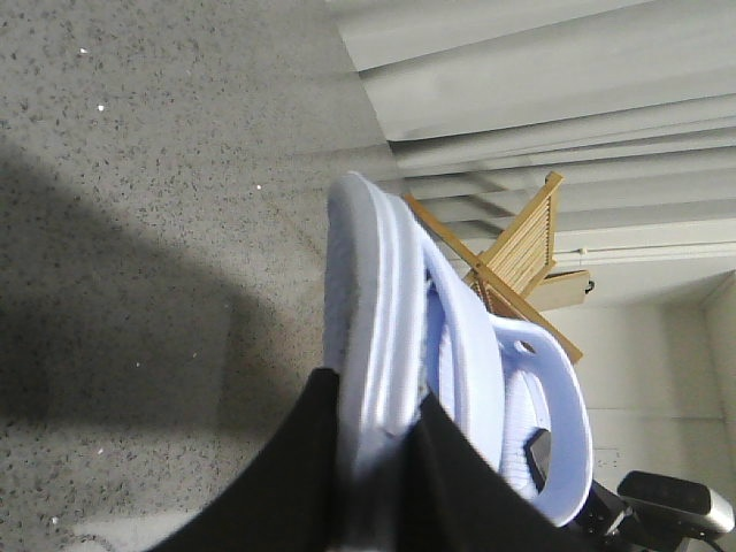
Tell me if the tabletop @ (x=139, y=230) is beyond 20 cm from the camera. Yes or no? yes
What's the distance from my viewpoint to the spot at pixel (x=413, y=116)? 87.5 cm
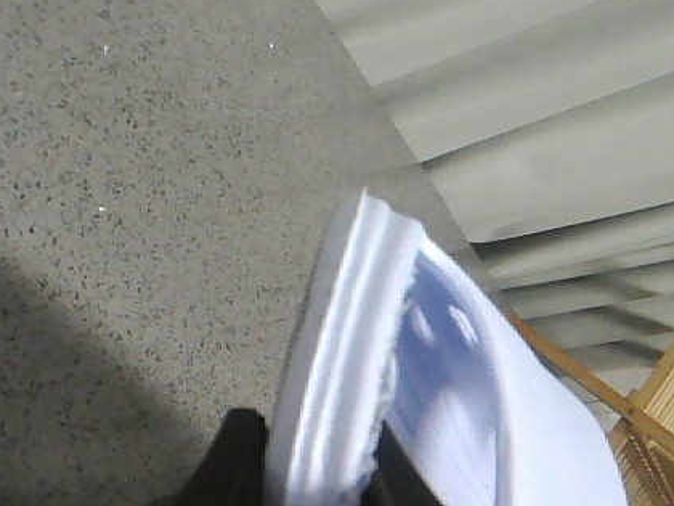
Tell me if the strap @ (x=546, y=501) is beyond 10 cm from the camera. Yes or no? yes
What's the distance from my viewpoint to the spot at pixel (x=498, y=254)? 103.0 cm
